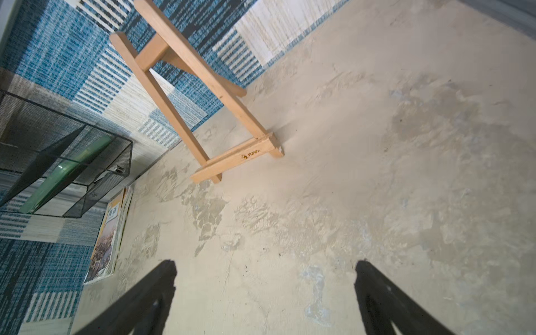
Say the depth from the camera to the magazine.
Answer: 58.4 centimeters
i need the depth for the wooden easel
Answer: 25.7 centimeters
